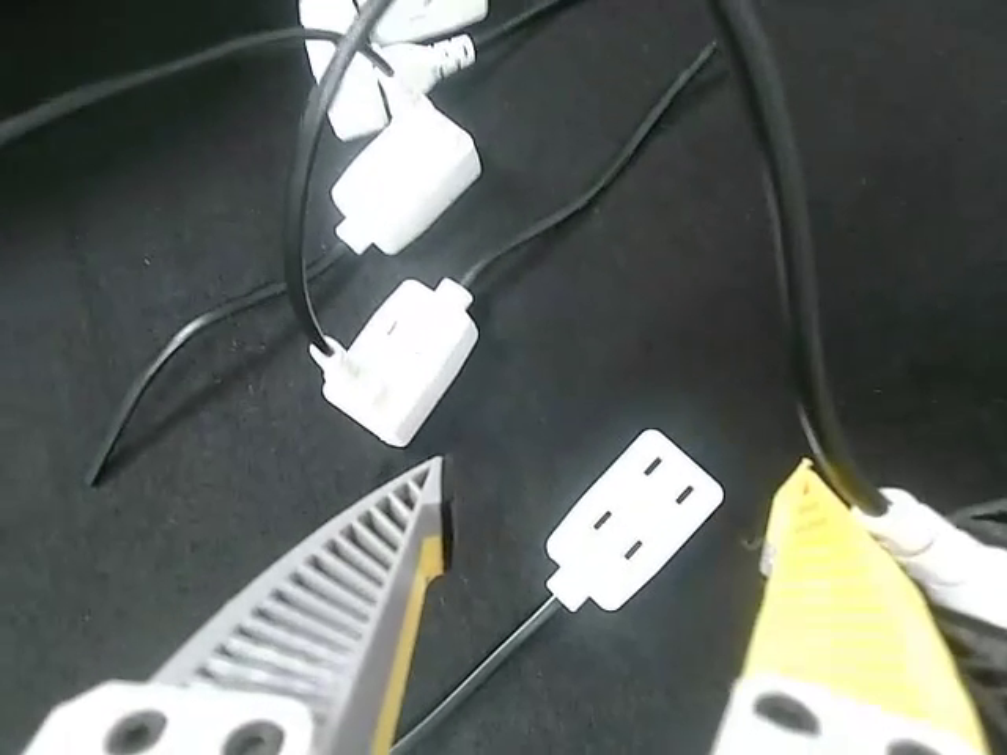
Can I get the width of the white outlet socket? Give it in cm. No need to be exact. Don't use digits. Three centimetres.
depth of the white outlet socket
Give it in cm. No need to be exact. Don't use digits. Twenty-one centimetres.
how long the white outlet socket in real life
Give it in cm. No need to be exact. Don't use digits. Six centimetres.
